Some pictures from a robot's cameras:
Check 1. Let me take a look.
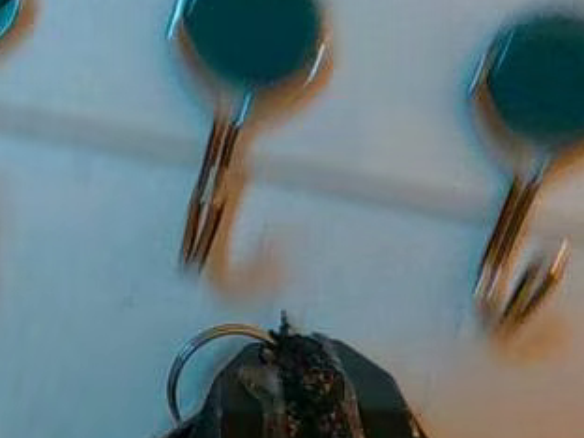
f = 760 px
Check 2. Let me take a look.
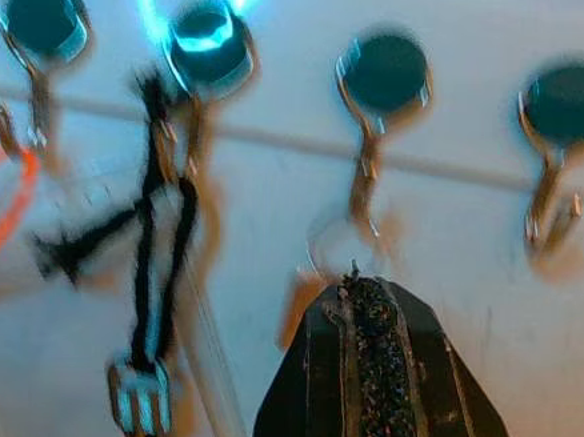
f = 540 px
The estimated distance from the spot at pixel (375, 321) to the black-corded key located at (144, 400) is 3 inches.
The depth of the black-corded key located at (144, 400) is 5 inches.
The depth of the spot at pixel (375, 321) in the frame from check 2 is 3 inches.
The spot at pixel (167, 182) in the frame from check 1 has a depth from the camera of 4 inches.
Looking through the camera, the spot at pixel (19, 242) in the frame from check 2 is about 5 inches away.
